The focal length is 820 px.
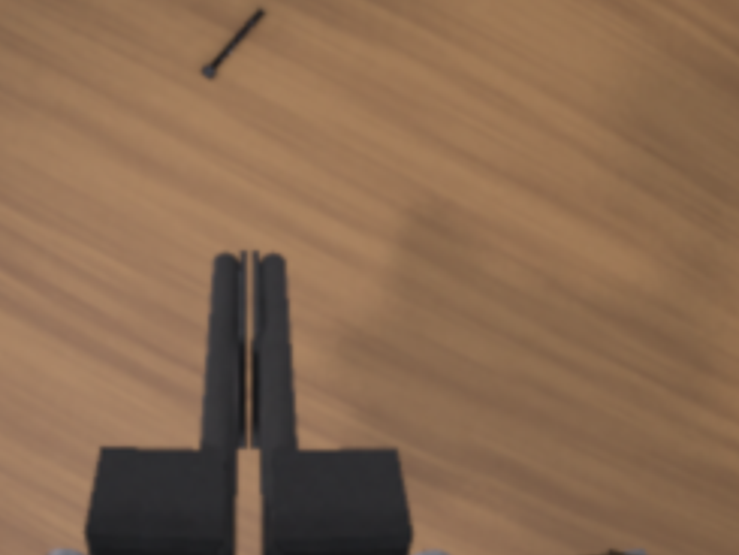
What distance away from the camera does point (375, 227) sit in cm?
24.1

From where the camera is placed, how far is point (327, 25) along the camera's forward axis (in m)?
0.24

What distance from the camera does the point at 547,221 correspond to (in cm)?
24.8

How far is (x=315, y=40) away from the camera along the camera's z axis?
238 millimetres

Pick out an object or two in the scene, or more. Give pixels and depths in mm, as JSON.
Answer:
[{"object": "bolt", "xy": [230, 46], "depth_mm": 231}]

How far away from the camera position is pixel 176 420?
23.4cm

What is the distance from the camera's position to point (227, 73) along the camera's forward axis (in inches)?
9.23
